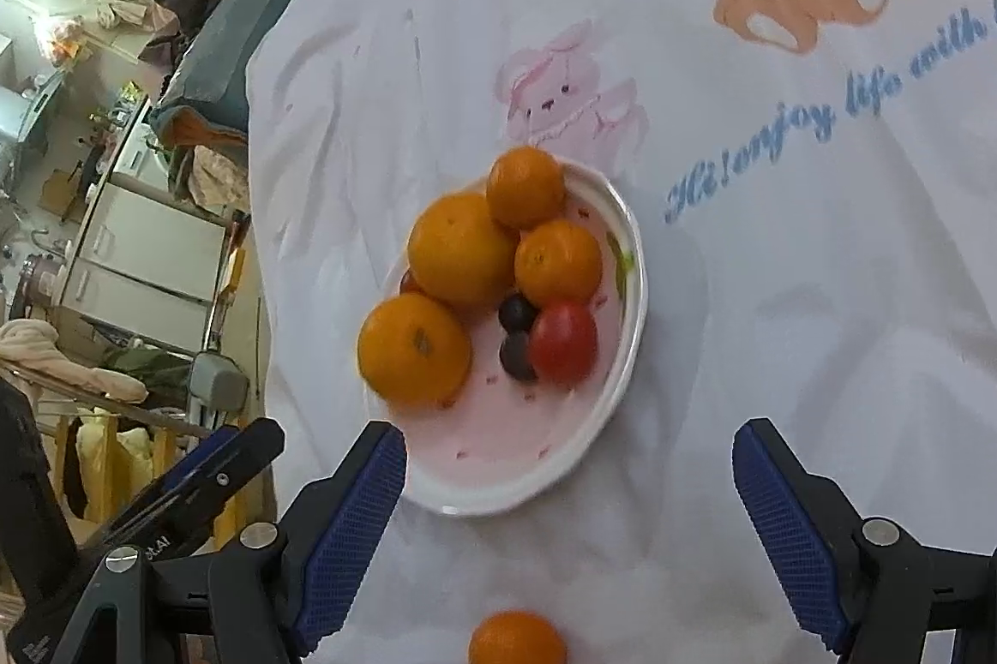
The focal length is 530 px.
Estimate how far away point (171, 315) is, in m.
1.98
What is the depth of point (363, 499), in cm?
9.0
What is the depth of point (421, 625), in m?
0.24
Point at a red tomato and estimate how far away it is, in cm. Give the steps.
Position in the image: (563, 340)
Edge pixels: (562, 302), (562, 385)
Size in the image = 385 − 302 = 83 px
Physical size ≈ 3.9 cm
Distance from the camera = focal length × physical size ÷ size in the image = 530 × 3.9 ÷ 83 = 24.9 cm
